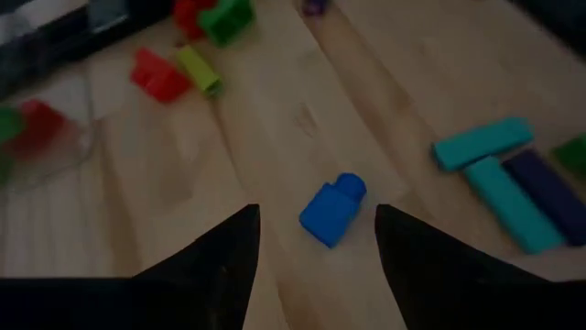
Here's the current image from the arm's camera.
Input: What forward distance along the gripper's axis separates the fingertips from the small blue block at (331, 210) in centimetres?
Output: 11.2 centimetres
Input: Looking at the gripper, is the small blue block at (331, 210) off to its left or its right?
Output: right
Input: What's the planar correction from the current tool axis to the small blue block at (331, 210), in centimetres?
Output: right by 1.8 centimetres; down by 5.6 centimetres
